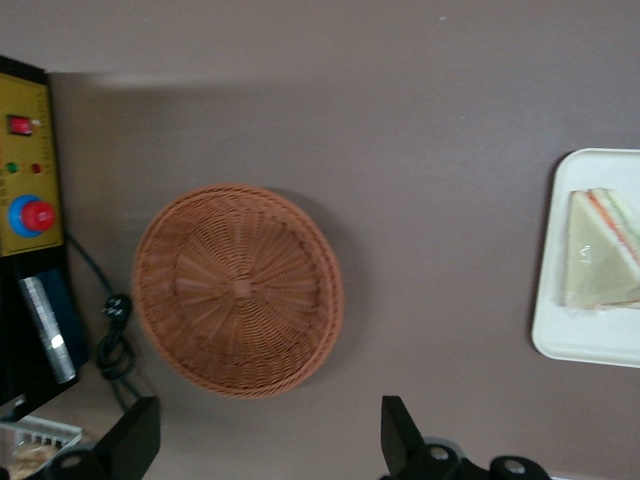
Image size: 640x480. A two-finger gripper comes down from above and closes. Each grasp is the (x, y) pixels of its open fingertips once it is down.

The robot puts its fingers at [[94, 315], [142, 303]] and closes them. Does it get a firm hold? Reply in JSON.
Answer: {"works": false, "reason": "blocked"}

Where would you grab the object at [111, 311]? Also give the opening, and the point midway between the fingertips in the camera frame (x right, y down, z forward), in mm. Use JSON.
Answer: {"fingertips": [[114, 290], [121, 329]], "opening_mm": 61, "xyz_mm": [-310, 98, 584]}

